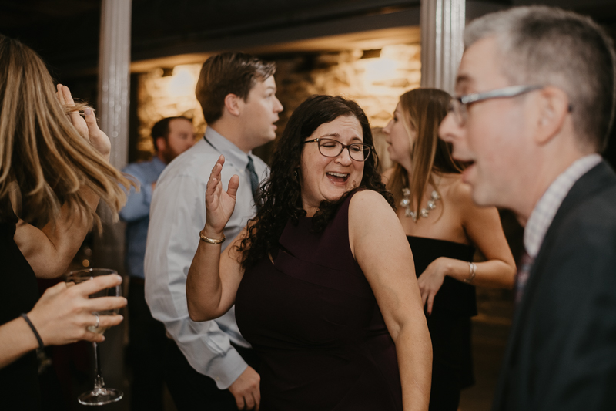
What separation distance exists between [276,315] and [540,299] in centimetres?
88

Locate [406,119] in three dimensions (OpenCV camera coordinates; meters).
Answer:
(0.43, -0.38, 2.18)

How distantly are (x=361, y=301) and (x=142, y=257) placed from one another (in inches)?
89.8

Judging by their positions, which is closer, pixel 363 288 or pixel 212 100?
pixel 363 288

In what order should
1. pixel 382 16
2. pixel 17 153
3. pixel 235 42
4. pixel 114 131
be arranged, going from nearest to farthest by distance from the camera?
pixel 17 153, pixel 114 131, pixel 382 16, pixel 235 42

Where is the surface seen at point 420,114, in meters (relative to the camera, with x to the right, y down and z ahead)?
(0.48, -0.39, 2.15)

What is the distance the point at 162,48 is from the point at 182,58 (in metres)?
0.34

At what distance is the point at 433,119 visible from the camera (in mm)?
2131

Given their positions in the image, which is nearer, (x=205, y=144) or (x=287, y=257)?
(x=287, y=257)

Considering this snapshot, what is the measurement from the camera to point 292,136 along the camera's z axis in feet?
5.55

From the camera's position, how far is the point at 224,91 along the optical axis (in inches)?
84.8

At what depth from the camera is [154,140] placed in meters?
4.10

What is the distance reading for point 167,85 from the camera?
6.95 meters

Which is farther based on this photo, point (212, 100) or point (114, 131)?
point (114, 131)

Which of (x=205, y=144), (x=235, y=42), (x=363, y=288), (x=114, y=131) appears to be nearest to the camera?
(x=363, y=288)

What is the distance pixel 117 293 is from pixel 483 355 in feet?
14.1

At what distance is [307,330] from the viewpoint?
4.52 ft

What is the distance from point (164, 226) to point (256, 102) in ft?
2.24

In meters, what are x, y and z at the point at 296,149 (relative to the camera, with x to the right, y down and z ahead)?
(-0.04, -0.19, 1.67)

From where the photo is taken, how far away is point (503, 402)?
2.34 feet

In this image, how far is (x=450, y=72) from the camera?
10.0 feet

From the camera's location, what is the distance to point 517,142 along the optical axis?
2.64ft

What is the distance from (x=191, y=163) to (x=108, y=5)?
7.42 feet
